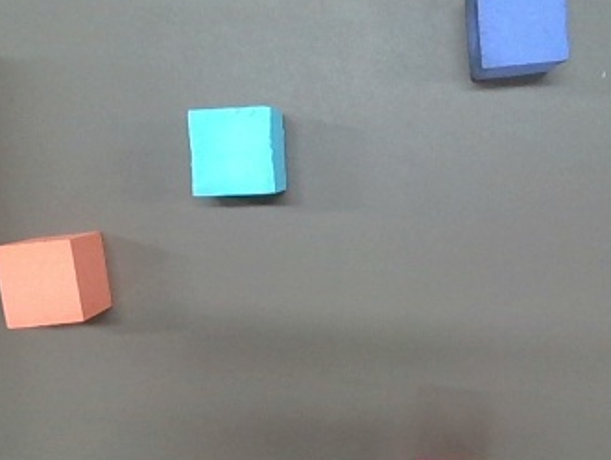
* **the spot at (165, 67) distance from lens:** 57.6 centimeters
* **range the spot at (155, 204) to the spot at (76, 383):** 16.9 centimeters
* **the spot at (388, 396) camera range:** 57.8 centimeters
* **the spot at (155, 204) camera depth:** 58.6 centimeters
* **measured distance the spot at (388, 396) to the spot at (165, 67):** 31.5 centimeters
